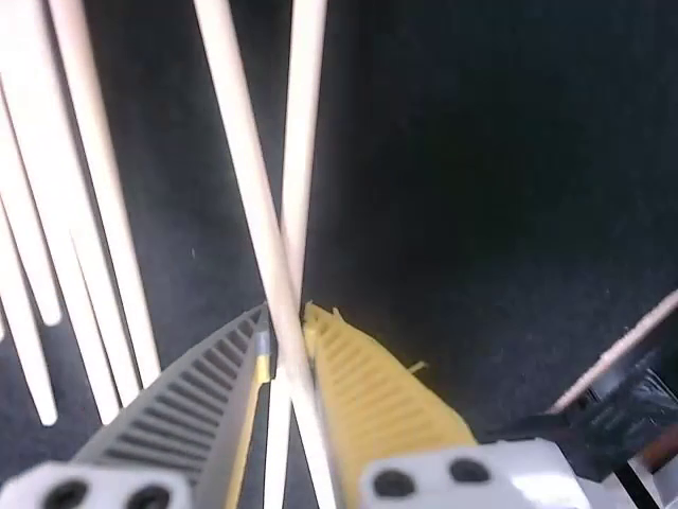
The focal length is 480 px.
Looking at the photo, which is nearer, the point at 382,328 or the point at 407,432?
the point at 407,432

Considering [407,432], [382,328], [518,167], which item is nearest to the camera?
[407,432]

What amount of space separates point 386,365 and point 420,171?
54 millimetres

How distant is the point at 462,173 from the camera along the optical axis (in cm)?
12.9

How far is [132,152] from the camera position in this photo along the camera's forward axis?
12.4 cm

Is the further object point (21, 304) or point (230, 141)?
point (21, 304)

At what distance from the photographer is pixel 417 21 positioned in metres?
0.11

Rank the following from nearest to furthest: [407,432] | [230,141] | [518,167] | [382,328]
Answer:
[407,432] < [230,141] < [518,167] < [382,328]

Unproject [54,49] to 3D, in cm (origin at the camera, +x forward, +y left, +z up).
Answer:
(10.4, 5.8, 4.3)

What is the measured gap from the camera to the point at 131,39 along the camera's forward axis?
11.2 centimetres

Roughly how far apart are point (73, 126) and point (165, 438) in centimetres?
7.5

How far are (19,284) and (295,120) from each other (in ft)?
0.30

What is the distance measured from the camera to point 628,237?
139mm

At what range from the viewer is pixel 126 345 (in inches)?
5.83

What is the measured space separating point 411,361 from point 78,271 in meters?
0.10

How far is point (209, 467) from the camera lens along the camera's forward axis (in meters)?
0.08

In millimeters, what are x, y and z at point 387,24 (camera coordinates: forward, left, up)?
(112, -14, 52)

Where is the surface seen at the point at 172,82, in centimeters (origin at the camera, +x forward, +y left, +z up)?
(11.6, 3.7, 4.0)

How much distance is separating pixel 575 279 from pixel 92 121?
0.14 m

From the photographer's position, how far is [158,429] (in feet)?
0.28

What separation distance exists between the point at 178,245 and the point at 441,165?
0.250ft

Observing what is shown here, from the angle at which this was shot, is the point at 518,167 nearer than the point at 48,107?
No

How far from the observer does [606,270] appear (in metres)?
0.14
